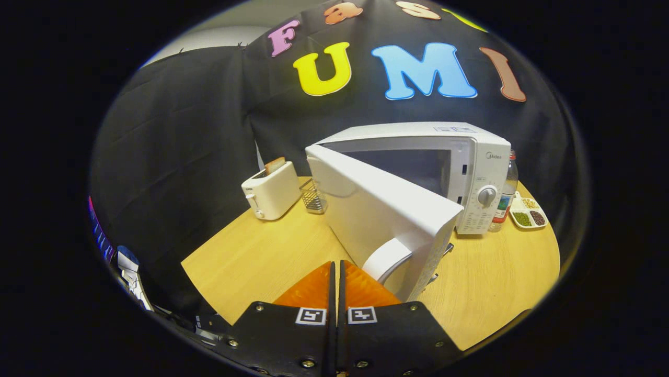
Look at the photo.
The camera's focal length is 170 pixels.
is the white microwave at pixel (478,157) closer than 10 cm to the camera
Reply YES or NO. NO
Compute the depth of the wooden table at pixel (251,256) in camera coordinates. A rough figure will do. 42 cm
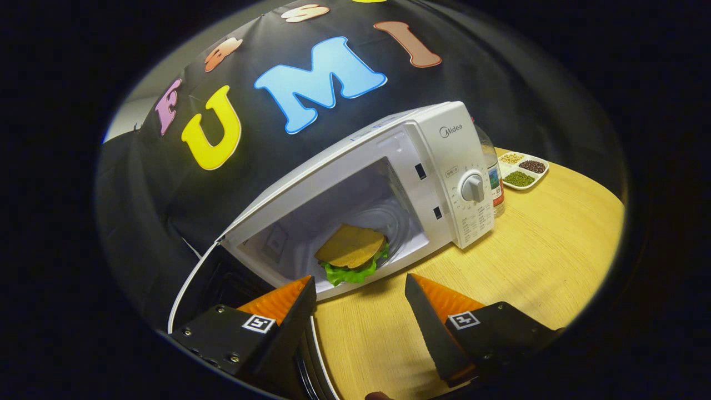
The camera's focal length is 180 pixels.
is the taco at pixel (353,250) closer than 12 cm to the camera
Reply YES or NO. NO
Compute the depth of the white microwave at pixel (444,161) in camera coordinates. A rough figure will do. 17 cm
